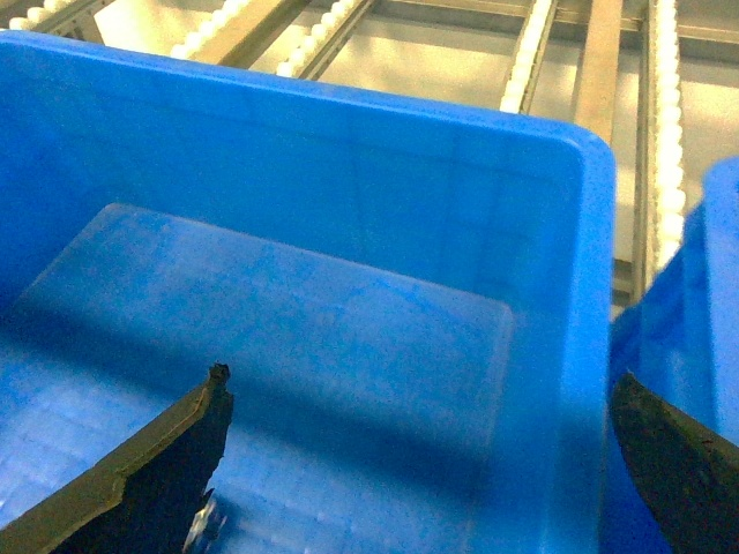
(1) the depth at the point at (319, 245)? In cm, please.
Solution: 38.7cm
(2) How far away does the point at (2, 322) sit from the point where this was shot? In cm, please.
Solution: 37.5cm
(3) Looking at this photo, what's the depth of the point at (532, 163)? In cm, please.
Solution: 24.5cm
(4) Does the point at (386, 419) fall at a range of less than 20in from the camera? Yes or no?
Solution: yes
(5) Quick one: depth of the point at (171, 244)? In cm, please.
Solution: 41.5cm
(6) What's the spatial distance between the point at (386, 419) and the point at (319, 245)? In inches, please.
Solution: 6.1in
